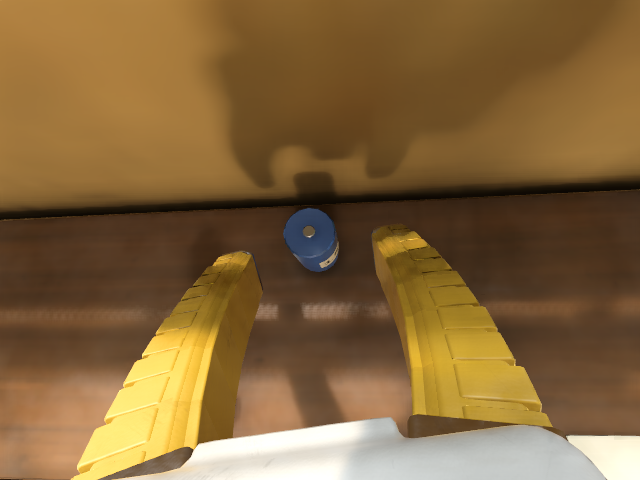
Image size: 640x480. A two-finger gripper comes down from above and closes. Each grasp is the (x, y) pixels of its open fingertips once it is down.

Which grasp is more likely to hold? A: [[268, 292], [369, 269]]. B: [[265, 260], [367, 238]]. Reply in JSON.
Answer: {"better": "B", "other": "slips"}

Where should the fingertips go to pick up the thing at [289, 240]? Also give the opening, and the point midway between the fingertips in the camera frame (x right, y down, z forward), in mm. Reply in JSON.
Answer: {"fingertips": [[265, 230], [366, 256]], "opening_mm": 75, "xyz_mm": [-4, 2, 210]}

